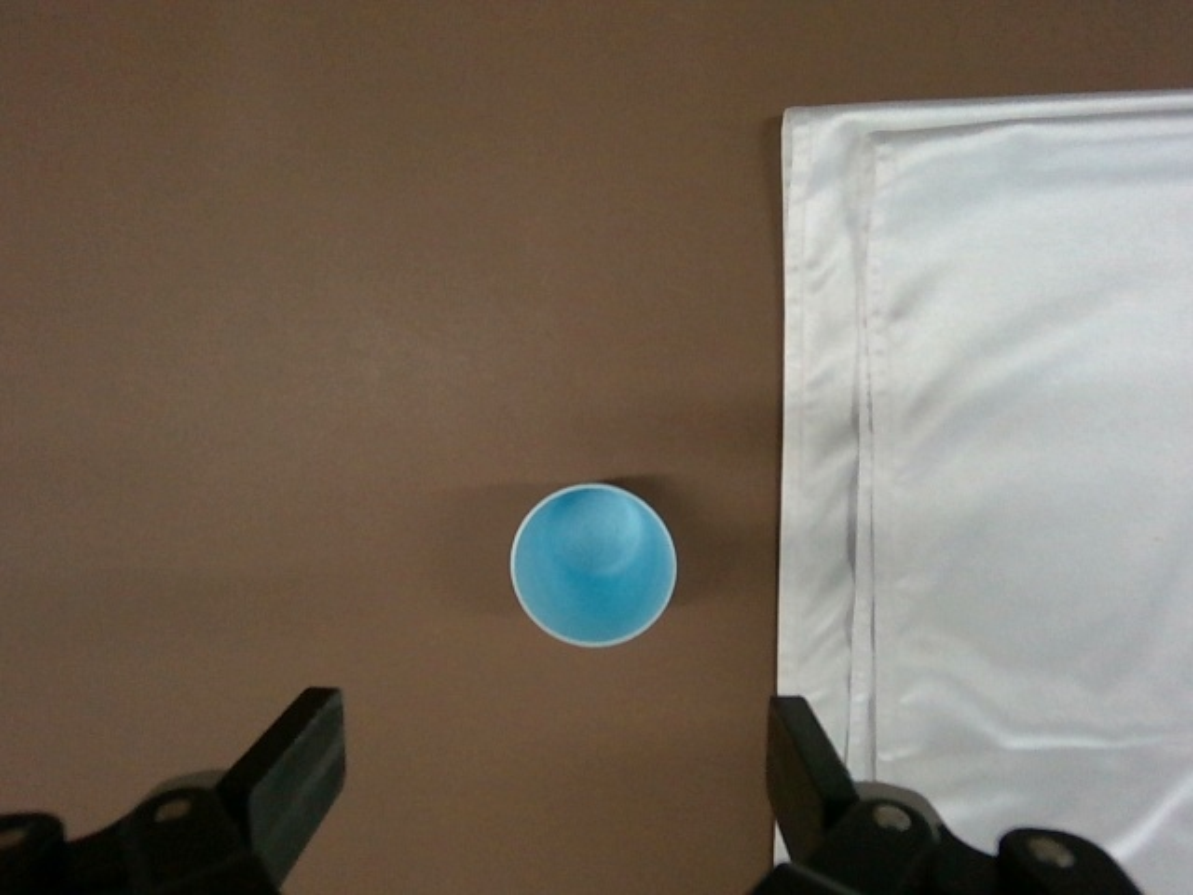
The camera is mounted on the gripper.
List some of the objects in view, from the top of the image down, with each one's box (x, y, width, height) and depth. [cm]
- white folded cloth: [777, 93, 416, 800], 41.2 cm
- blue cup: [511, 483, 166, 164], 41.7 cm

